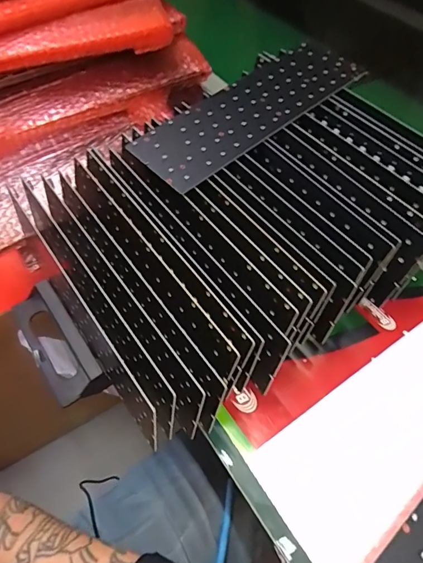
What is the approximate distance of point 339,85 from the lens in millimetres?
481

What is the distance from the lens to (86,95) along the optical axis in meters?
0.50

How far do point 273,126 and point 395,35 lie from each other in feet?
2.85

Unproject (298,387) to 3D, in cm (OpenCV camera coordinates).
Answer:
(8.5, 10.5, 40.3)

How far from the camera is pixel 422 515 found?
326 millimetres

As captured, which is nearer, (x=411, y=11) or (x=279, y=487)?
(x=279, y=487)

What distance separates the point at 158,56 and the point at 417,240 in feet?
1.29

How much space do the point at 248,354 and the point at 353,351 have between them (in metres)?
0.15

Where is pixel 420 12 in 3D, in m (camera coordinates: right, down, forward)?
(0.690, -0.889, 1.350)

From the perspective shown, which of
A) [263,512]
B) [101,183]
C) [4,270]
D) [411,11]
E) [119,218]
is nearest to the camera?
[263,512]

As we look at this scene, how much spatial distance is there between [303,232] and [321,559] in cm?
26.8

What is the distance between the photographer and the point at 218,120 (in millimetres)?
446

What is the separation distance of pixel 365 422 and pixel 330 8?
1.06m

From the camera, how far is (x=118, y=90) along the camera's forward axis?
0.50 m

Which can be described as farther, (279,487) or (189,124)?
(189,124)

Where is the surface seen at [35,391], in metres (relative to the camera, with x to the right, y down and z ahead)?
(-0.386, 0.242, 0.899)

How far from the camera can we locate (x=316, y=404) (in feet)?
1.28

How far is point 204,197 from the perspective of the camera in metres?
0.40

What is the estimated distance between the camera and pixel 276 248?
0.36 meters

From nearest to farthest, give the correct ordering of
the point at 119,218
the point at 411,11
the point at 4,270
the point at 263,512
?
1. the point at 263,512
2. the point at 119,218
3. the point at 4,270
4. the point at 411,11

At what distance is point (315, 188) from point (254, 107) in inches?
4.91

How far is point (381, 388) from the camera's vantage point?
1.309 ft

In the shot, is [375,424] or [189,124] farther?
[189,124]
